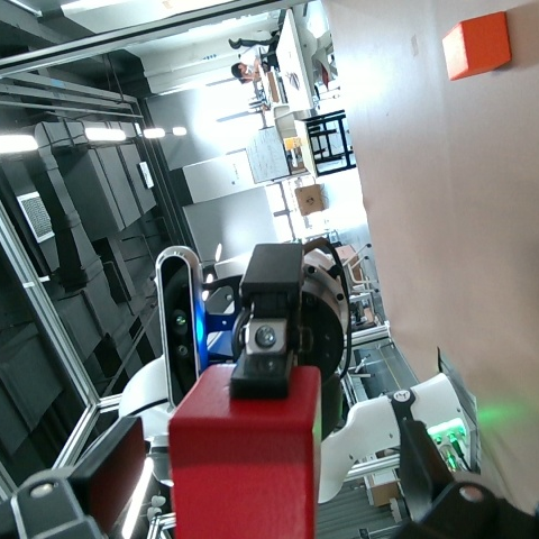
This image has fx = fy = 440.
Question: Where should a robot be, right or left of the orange cube at (476,46), to pull it away from the side edge of the picture it's nearest?
Answer: left

Question: Is pulling the orange cube at (476,46) to the right in the photo a way to move it away from the red block at (247,460)?
Answer: yes

Question: If the picture were flipped upside down, would the red block at (247,460) be below the orange cube at (476,46)?
Answer: no

Question: Suppose the lens is sharp at the distance of the red block at (247,460). Is the orange cube at (476,46) blurry from being behind the focus or in front of the focus?
Answer: behind the focus

